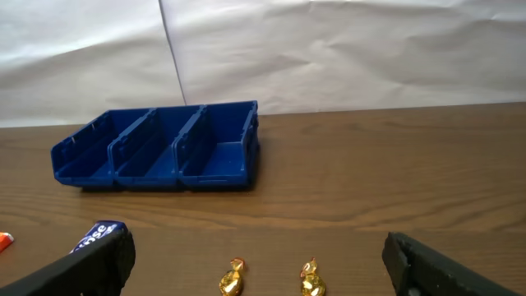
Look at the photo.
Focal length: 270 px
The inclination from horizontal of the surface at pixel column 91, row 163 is 84°.
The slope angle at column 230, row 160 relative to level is 2°.
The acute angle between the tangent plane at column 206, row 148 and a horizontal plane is 86°.
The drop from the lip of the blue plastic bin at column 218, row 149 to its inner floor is 7.8 centimeters.
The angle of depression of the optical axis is 30°.
